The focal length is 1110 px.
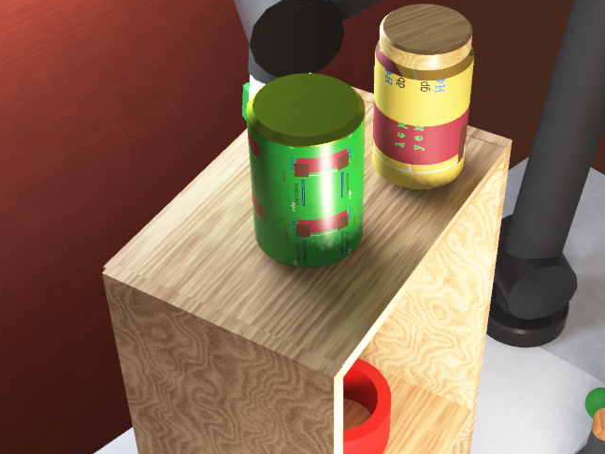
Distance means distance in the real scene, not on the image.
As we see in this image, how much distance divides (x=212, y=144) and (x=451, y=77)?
0.944 metres

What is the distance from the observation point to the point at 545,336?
4.916 ft

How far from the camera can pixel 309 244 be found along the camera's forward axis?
714mm

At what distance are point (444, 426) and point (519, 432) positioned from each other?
421 millimetres

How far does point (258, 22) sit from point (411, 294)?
12.63 inches

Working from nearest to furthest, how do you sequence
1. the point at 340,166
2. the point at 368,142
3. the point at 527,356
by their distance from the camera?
the point at 340,166 < the point at 368,142 < the point at 527,356

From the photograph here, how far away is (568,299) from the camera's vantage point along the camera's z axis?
147.3cm

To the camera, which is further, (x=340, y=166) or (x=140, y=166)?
(x=140, y=166)

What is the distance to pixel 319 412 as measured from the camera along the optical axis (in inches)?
27.36

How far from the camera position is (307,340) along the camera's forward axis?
27.05 inches

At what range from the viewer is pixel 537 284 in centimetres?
143.8

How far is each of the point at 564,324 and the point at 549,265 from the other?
0.446 feet

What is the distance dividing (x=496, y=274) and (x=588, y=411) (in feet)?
0.697

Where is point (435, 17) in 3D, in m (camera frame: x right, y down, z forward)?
(0.089, -0.140, 0.738)

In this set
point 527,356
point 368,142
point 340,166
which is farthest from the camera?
point 527,356

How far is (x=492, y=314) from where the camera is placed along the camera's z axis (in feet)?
4.956

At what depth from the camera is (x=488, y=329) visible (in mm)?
1518

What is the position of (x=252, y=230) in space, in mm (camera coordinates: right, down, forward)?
(-34, 3, 762)

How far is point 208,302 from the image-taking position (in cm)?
71.2

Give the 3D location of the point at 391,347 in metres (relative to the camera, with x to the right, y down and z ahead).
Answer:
(0.084, 0.114, 1.042)

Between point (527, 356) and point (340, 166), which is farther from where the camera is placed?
point (527, 356)

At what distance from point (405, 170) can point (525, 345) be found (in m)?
0.793
